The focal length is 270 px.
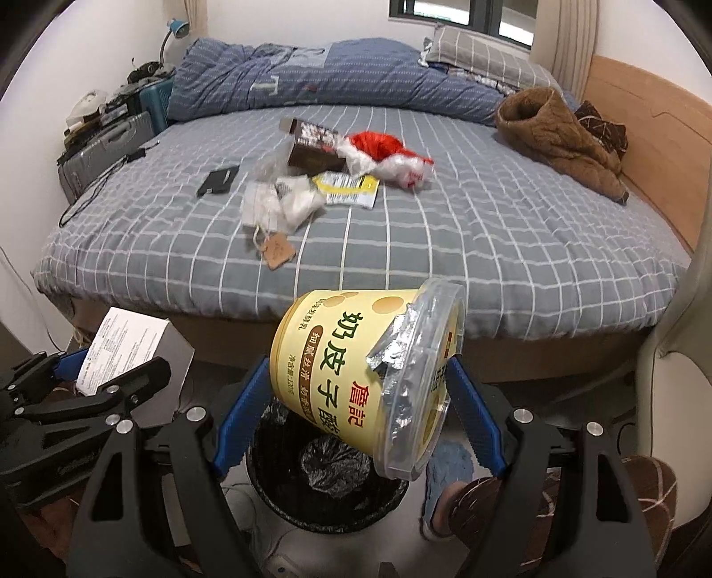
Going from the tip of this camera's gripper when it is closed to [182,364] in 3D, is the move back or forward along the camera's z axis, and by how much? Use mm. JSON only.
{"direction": "forward", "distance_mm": 20}

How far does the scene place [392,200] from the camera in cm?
37.6

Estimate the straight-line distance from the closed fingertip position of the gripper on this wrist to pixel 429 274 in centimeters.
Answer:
19.1

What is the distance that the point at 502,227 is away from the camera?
36.2 cm

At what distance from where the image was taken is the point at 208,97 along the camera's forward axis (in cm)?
78.3

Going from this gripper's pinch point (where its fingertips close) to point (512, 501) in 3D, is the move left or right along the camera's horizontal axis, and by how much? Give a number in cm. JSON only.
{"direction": "right", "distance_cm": 3.1}

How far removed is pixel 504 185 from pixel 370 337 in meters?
0.52

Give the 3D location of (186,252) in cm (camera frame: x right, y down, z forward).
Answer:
(-22.9, -4.9, 30.2)

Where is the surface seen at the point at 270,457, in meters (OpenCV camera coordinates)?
(-0.171, 0.311, 0.423)

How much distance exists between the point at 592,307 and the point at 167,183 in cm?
78.2

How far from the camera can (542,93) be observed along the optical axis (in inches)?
21.02

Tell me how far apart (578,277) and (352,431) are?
386 millimetres

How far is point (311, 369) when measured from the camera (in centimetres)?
9.4

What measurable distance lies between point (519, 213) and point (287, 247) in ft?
1.23

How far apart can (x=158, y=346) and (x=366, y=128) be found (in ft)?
2.44

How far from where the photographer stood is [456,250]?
315 mm

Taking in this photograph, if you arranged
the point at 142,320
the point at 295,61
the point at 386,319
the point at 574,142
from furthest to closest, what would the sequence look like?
the point at 295,61
the point at 574,142
the point at 142,320
the point at 386,319

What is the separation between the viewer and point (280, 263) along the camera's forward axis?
11.67 inches

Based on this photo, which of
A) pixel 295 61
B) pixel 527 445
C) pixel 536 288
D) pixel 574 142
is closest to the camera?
pixel 527 445

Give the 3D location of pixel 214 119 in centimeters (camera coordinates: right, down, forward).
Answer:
(-59.4, -68.6, 82.8)

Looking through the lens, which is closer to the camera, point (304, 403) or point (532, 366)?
point (304, 403)

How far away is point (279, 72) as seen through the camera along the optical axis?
2.579 ft

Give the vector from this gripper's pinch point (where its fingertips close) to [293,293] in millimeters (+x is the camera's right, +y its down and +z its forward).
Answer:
(-77, -33, 165)

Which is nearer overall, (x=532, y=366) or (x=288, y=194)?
(x=288, y=194)

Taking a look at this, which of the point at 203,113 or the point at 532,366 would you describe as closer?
the point at 532,366

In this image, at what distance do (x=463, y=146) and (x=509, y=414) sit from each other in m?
0.72

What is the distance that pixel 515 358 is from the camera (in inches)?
15.47
